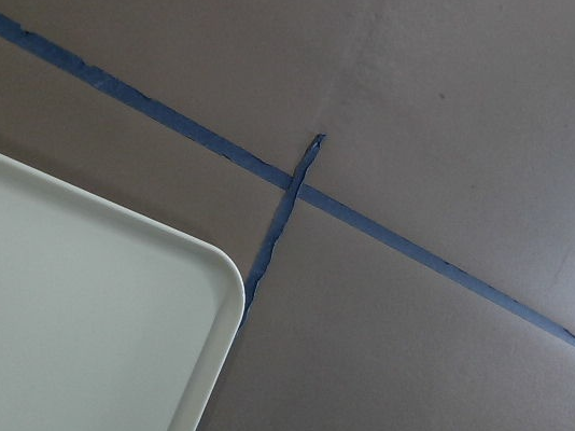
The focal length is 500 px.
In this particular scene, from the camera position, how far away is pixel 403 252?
0.35 m

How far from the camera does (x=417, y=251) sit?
0.36m

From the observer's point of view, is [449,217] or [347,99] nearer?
[347,99]

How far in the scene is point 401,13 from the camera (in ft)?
1.11

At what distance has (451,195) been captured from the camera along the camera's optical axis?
36.7 cm

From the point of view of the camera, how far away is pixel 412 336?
359 millimetres

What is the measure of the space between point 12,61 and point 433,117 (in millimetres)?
264

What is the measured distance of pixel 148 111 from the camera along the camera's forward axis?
26.9 cm

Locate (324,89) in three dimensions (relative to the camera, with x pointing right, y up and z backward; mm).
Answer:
(24, 80, -316)

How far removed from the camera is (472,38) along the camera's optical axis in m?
0.37

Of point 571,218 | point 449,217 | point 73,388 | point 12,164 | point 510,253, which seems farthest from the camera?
point 571,218

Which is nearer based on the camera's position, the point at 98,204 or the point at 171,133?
the point at 98,204

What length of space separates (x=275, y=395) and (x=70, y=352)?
0.408ft

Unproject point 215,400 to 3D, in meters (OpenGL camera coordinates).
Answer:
(-0.042, -0.108, -0.296)

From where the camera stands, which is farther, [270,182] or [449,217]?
[449,217]

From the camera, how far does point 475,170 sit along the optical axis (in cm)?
37.6

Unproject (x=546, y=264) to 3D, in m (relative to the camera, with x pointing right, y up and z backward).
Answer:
(0.216, -0.041, -0.418)

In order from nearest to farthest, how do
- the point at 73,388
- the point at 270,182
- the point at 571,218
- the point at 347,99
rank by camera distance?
the point at 73,388 → the point at 270,182 → the point at 347,99 → the point at 571,218

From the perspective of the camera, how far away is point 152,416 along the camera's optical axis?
277 mm

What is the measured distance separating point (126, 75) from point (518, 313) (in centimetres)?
34.2

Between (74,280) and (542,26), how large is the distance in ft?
1.29

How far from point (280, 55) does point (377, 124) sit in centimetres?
8.1

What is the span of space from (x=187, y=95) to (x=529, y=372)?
34.9 cm
